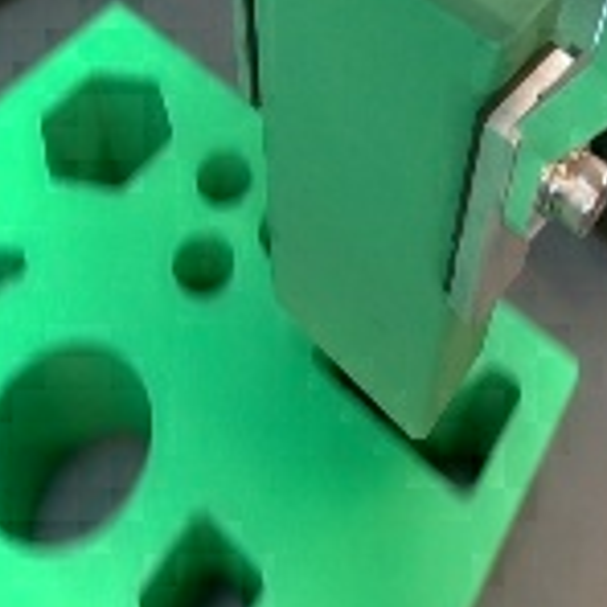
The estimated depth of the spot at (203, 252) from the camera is 0.240 metres.
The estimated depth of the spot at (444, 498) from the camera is 0.193 metres.
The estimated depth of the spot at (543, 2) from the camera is 0.105 metres.
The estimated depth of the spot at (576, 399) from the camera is 0.263 metres.
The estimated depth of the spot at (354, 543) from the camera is 0.187 metres.
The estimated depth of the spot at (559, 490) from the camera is 0.246 metres.
